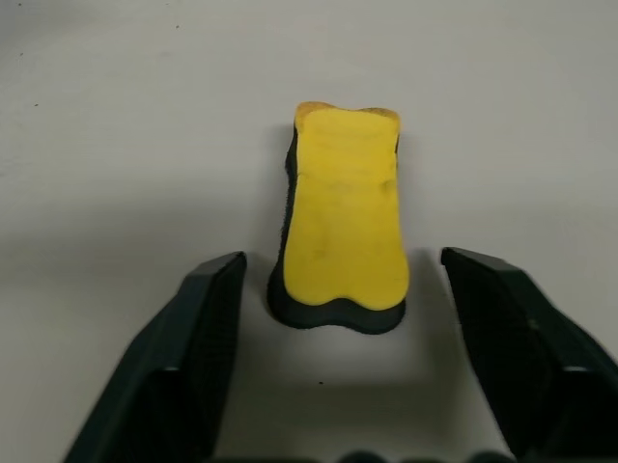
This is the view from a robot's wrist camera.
Q: I'm checking: pixel x=383, y=370 further than 20 centimeters from the camera?
A: no
Q: What's the distance from my viewpoint to the eraser at x=343, y=217? [centimeters] A rough figure will do. Reply in plain English. If something is missing from the image, reply 'not visible'.
A: In this image, the depth of the eraser at x=343, y=217 is roughly 10 centimeters.
Q: What's the z-distance of pixel x=442, y=292 from the camera? [centimeters] A rough figure will do. Reply in plain English.
A: From the lens, pixel x=442, y=292 is about 11 centimeters away.
